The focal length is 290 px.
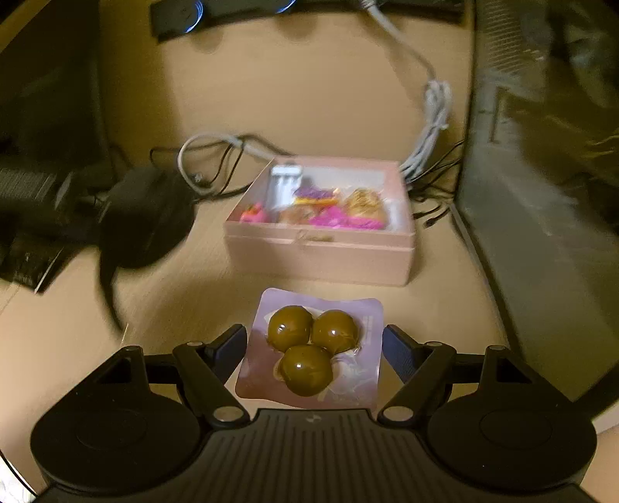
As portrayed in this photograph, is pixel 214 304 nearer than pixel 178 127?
Yes

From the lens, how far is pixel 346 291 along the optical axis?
0.31 m

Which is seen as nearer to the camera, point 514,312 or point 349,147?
point 514,312

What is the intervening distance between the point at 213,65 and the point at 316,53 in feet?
0.56

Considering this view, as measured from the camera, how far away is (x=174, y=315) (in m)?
0.28

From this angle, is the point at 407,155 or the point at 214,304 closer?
the point at 214,304

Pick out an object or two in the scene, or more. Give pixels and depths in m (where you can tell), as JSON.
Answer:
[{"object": "black power strip", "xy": [232, 15]}, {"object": "pink box", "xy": [321, 248], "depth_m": 0.293}, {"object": "lilac packet", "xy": [282, 306]}]

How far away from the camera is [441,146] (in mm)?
411

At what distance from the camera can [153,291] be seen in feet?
1.03

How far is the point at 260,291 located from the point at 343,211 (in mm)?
148

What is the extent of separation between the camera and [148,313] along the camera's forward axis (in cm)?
28.6

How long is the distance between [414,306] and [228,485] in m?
0.28

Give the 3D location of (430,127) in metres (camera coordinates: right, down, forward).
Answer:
(0.162, -0.192, 0.363)

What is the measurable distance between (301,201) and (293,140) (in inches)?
5.23

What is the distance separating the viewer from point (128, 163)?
503 millimetres

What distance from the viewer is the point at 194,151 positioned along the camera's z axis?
481mm

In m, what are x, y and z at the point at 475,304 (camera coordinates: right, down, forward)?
(0.172, 0.047, 0.282)

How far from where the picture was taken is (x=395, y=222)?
0.35 m
